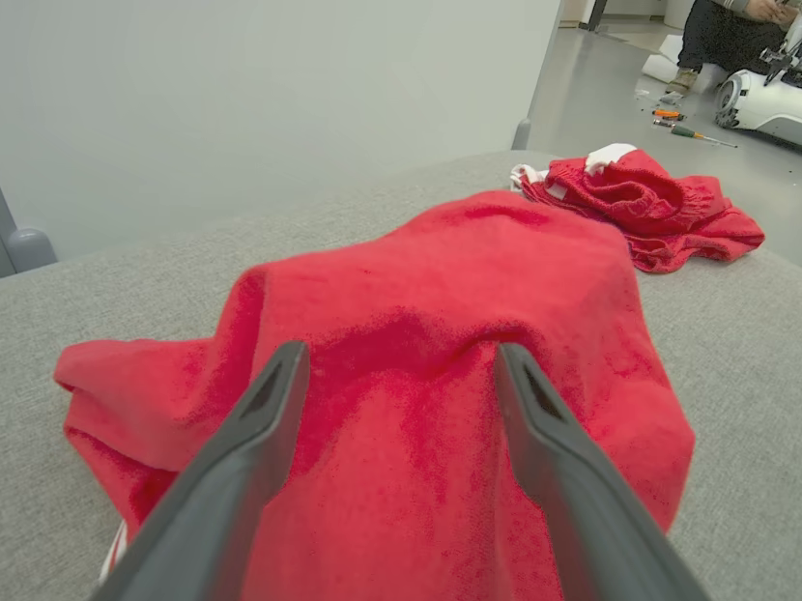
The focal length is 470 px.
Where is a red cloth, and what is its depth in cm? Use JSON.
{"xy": [680, 220], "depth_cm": 35.7}
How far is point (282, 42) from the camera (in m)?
0.581
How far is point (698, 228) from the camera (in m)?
0.376
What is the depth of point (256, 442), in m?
0.079
